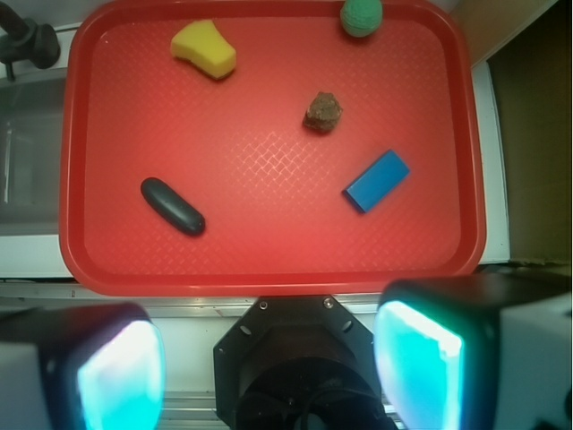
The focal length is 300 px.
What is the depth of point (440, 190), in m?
0.290
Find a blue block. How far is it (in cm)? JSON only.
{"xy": [377, 181], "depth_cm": 27.4}
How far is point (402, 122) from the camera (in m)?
0.293
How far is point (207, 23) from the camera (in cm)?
26.5
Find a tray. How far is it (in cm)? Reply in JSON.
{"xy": [269, 260], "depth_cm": 28.0}
